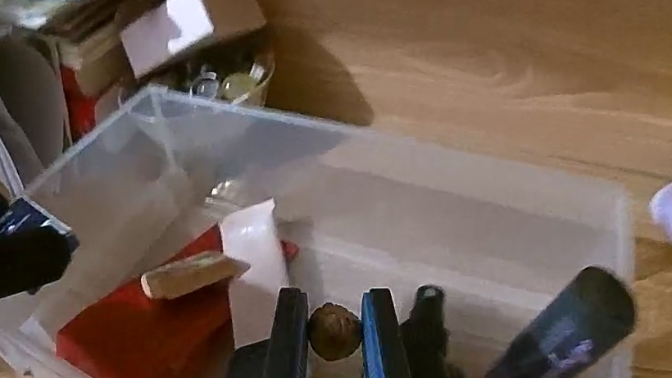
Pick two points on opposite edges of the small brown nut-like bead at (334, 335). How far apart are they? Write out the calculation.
Real span ≈ 1.5 cm
Edges: (334, 303), (334, 362)
Apparent span = 362 − 303 = 59 px
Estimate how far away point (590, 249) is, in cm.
21.7
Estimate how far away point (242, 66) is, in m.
0.331
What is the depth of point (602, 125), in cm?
30.2
